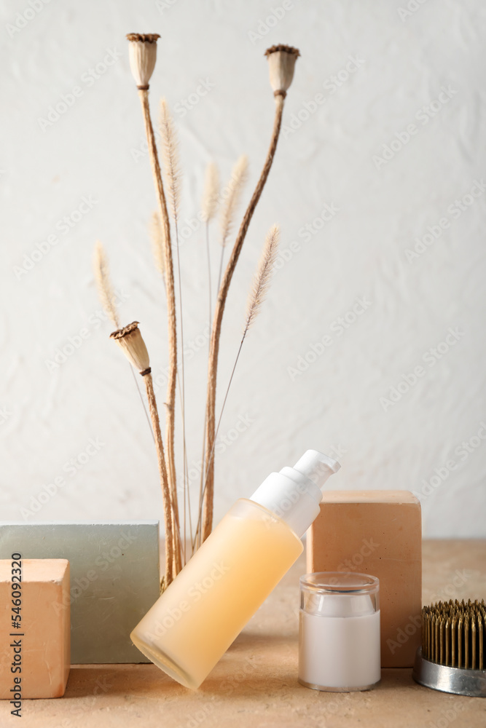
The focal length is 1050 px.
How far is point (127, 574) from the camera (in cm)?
53.7
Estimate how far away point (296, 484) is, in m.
0.501
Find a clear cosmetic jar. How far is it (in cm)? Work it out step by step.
Location: (339, 631)
Opposite edges: (338, 571), (339, 691)
Span in the image = √((339 - 338)² + (691 - 571)²) = 120 px
Physical span ≈ 5.7 cm
Distance = focal length · physical span / span in the image = 1050 · 5.7 / 120 = 49.9 cm
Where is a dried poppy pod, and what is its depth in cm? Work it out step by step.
Location: (142, 57)
Opposite edges: (142, 89), (143, 33)
Span in the image = √((143 - 142)² + (89 - 33)²) = 56 px
Physical span ≈ 3.1 cm
Distance = focal length · physical span / span in the image = 1050 · 3.1 / 56 = 58.1 cm
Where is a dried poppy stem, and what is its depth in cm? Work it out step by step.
Location: (141, 77)
Opposite edges: (145, 37), (178, 572)
Span in the image = √((178 - 145)² + (572 - 37)²) = 536 px
Physical span ≈ 30.0 cm
Distance = focal length · physical span / span in the image = 1050 · 30.0 / 536 = 58.8 cm
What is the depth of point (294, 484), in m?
0.501
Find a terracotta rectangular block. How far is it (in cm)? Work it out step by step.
Location: (377, 555)
Opposite edges: (349, 491), (413, 661)
Span in the image = √((413 - 349)² + (661 - 491)²) = 182 px
Physical span ≈ 9.3 cm
Distance = focal length · physical span / span in the image = 1050 · 9.3 / 182 = 53.7 cm
